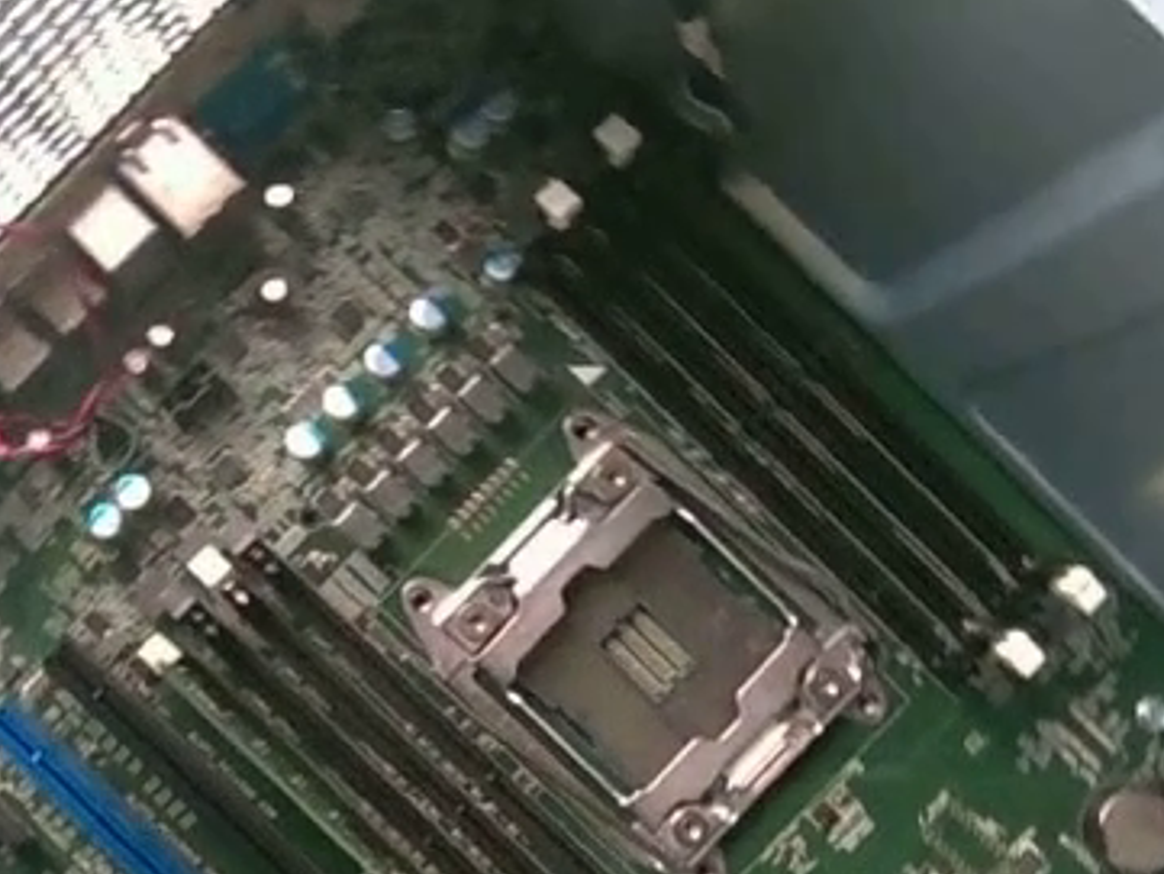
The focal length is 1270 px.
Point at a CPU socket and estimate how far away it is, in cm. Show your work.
Position in the image: (649, 653)
Edges: (517, 529), (785, 766)
Size in the image = √((785 - 517)² + (766 - 529)²) = 358 px
Real size ≈ 8.4 cm
Depth = focal length · real size / size in the image = 1270 · 8.4 / 358 = 29.8 cm
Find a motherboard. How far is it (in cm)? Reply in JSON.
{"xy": [478, 624], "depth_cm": 29.6}
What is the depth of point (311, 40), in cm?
29.8
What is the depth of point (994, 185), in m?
0.23
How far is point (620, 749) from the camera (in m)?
0.30
